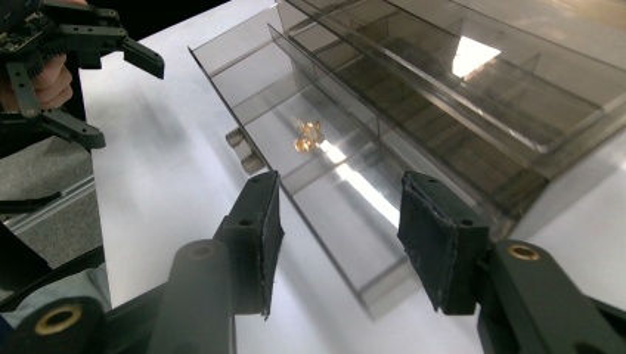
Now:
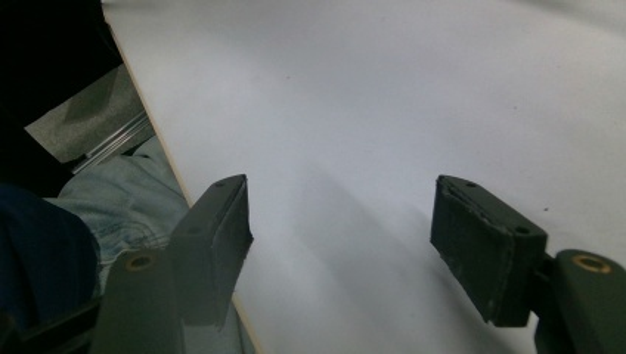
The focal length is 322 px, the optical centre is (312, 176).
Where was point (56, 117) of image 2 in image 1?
[39, 147]
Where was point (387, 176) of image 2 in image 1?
out of view
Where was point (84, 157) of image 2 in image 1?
[60, 194]
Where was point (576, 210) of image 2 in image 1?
out of view
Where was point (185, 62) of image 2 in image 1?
[150, 249]
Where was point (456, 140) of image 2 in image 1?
out of view
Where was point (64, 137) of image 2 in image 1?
[42, 170]
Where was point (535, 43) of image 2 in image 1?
[403, 326]
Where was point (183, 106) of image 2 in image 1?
hidden
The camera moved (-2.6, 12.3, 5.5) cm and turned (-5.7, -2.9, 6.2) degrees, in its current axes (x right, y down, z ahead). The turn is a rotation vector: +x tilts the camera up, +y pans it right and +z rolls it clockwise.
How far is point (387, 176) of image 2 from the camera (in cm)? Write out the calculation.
Same point in image 1: out of view, so can't triangulate
Depth by eye ≈ 13.3 cm
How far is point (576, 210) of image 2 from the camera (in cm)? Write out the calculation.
Same point in image 1: out of view, so can't triangulate
Depth by eye ≈ 10.7 cm
